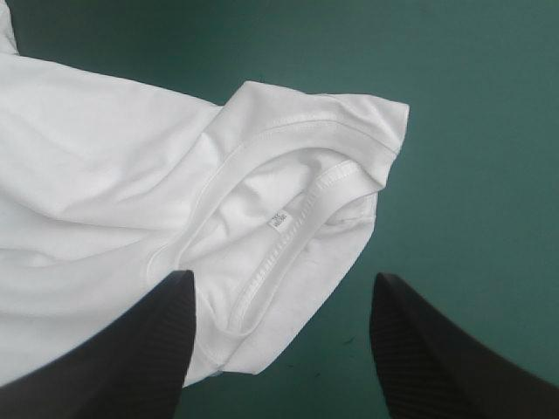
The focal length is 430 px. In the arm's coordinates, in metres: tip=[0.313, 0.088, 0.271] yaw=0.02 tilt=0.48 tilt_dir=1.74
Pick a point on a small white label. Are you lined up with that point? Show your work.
Small white label: pixel (277, 219)
Where the gripper would land: (299, 263)
Error right in the image ≈ -0.016 m
Error up in the image ≈ 0.030 m
Image right, in the arm's axes = (cos(yaw), sin(yaw)) = (cos(0.02), sin(0.02)) = (1.000, 0.020)
Image up, in the arm's axes = (-sin(yaw), cos(yaw)) = (-0.020, 1.000)
Move = error right · image right + error up · image up = -0.016 · (1.000, 0.020) + 0.030 · (-0.020, 1.000) = (-0.017, 0.030) m
New position = tip + move = (0.313, 0.088) + (-0.017, 0.030) = (0.296, 0.118) m
Length of the move = √((-0.017)² + 0.030²) = 0.034 m
Lined up (within 0.02 m)? 0.034 ≥ 0.02, so no
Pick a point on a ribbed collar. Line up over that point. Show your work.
Ribbed collar: pixel (261, 271)
Where the gripper would land: (299, 263)
Error right in the image ≈ -0.026 m
Error up in the image ≈ -0.005 m
Image right, in the arm's axes = (cos(yaw), sin(yaw)) = (cos(0.02), sin(0.02)) = (1.000, 0.020)
Image up, in the arm's axes = (-sin(yaw), cos(yaw)) = (-0.020, 1.000)
Move = error right · image right + error up · image up = -0.026 · (1.000, 0.020) + (-0.005) · (-0.020, 1.000) = (-0.026, -0.006) m
New position = tip + move = (0.313, 0.088) + (-0.026, -0.006) = (0.287, 0.082) m
Length of the move = √((-0.026)² + (-0.006)²) = 0.027 m
Lined up to begin with (within 0.02 m)? 0.027 ≥ 0.02, so no
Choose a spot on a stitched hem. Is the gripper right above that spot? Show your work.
Stitched hem: pixel (346, 138)
Where the gripper would land: (299, 263)
Error right in the image ≈ 0.031 m
Error up in the image ≈ 0.084 m
Image right, in the arm's axes = (cos(yaw), sin(yaw)) = (cos(0.02), sin(0.02)) = (1.000, 0.020)
Image up, in the arm's axes = (-sin(yaw), cos(yaw)) = (-0.020, 1.000)
Move = error right · image right + error up · image up = 0.031 · (1.000, 0.020) + 0.084 · (-0.020, 1.000) = (0.029, 0.085) m
New position = tip + move = (0.313, 0.088) + (0.029, 0.085) = (0.342, 0.173) m
Length of the move = √(0.029² + 0.085²) = 0.090 m
Lined up (within 0.02 m)? 0.090 ≥ 0.02, so no
